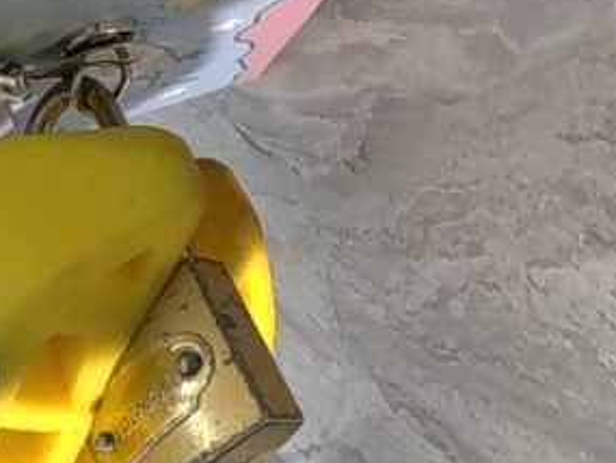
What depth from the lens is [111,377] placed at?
10.3 cm

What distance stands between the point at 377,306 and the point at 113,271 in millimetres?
112

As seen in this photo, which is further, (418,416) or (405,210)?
(418,416)

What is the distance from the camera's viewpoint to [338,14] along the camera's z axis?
0.562ft

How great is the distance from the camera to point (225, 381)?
9.3 centimetres

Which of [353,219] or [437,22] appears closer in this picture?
[437,22]

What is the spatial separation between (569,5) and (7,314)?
82 millimetres

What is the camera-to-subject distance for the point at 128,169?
0.097 meters

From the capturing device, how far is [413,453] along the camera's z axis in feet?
0.677

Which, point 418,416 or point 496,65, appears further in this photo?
point 418,416

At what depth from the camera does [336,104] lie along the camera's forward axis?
185 millimetres

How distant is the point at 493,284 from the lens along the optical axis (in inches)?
5.99

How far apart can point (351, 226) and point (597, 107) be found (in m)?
0.087

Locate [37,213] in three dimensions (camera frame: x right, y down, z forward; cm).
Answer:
(-3.0, -0.2, 9.2)

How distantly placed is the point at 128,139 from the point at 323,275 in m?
0.127

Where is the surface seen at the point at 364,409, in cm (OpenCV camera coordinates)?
(1.5, 4.8, 22.7)

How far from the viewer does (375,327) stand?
0.669 feet
